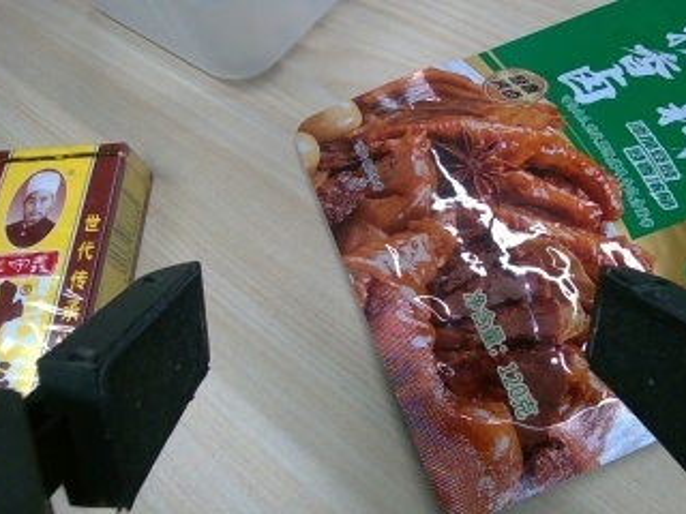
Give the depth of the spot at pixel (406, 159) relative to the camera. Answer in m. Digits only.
0.181
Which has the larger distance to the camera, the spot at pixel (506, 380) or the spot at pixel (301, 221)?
spot at pixel (301, 221)
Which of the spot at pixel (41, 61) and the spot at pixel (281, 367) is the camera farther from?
spot at pixel (41, 61)
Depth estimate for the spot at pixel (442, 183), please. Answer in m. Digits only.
0.174
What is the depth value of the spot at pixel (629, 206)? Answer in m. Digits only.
0.161
